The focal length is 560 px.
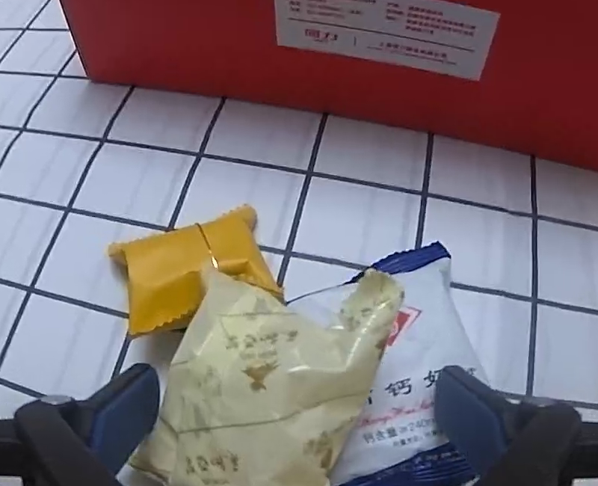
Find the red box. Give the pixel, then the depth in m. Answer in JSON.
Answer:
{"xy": [384, 34], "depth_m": 0.195}

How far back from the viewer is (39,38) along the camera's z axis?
0.937 feet

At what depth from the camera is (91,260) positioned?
210 millimetres

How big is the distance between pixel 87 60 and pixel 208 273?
147 millimetres

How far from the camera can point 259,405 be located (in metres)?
0.125

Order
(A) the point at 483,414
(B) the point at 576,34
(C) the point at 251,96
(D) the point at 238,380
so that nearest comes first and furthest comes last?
(A) the point at 483,414
(D) the point at 238,380
(B) the point at 576,34
(C) the point at 251,96

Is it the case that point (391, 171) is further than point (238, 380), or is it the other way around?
point (391, 171)

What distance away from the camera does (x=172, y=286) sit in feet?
0.577

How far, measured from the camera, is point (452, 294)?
0.201 meters

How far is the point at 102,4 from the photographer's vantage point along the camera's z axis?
0.213 metres

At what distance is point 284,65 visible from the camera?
0.736 feet

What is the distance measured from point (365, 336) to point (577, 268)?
0.121 meters

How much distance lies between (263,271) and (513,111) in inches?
4.79

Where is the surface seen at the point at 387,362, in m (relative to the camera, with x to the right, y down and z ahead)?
(0.028, 0.037, 0.170)

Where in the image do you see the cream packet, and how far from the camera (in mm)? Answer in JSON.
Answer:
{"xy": [265, 393], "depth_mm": 126}

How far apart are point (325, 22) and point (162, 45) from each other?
76 mm

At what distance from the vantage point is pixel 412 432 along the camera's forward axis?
0.525 feet

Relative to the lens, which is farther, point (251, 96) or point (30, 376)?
point (251, 96)

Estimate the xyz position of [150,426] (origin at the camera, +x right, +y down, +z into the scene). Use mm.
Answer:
(-39, 48, 136)
